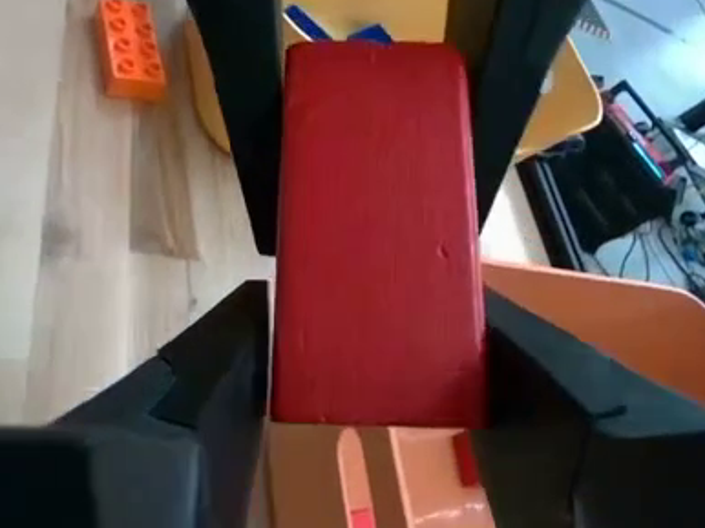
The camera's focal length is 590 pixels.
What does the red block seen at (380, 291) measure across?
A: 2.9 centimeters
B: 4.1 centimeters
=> A: 2.9 centimeters
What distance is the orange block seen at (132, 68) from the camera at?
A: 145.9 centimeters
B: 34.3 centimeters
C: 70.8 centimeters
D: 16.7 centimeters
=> B: 34.3 centimeters
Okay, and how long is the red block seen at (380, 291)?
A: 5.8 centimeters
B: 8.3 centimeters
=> A: 5.8 centimeters
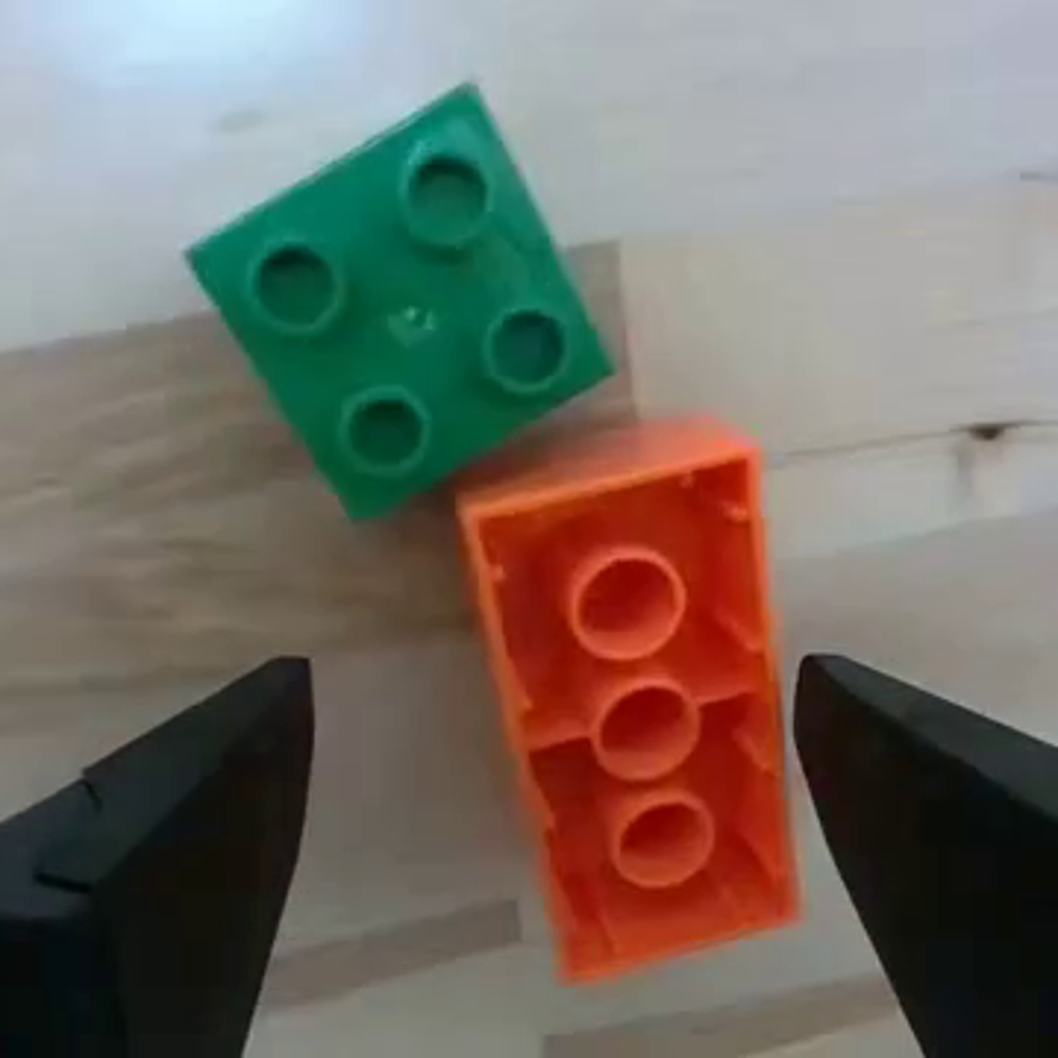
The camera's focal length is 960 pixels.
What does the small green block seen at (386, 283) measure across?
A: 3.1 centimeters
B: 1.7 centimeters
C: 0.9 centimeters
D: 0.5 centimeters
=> A: 3.1 centimeters
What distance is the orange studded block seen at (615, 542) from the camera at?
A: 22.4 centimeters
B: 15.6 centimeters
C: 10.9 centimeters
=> C: 10.9 centimeters
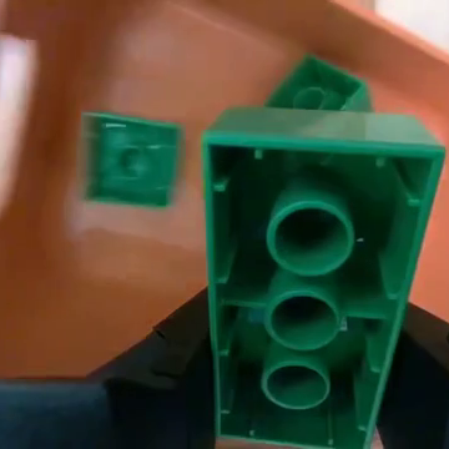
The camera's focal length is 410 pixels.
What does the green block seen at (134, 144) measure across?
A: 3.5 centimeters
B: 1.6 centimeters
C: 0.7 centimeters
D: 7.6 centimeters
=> A: 3.5 centimeters
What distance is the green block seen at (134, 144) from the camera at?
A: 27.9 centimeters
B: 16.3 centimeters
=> B: 16.3 centimeters
